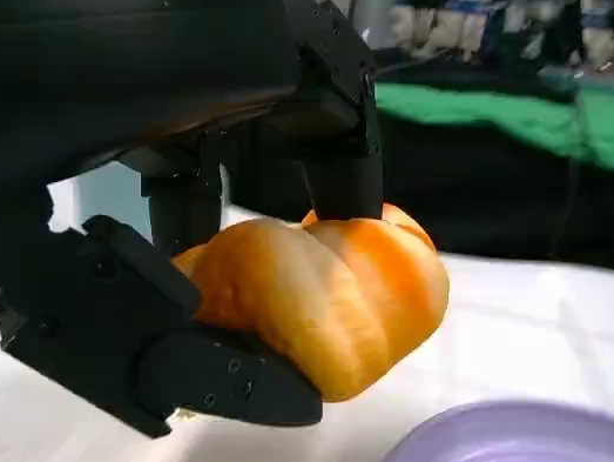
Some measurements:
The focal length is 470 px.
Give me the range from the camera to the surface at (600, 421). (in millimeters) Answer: 213 mm
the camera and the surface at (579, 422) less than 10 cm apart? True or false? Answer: False
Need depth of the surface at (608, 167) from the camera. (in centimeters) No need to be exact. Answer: 55 cm
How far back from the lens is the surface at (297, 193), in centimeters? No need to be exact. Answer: 54 cm
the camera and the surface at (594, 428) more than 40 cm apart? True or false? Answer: False
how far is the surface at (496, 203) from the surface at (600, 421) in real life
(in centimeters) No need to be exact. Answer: 41 cm
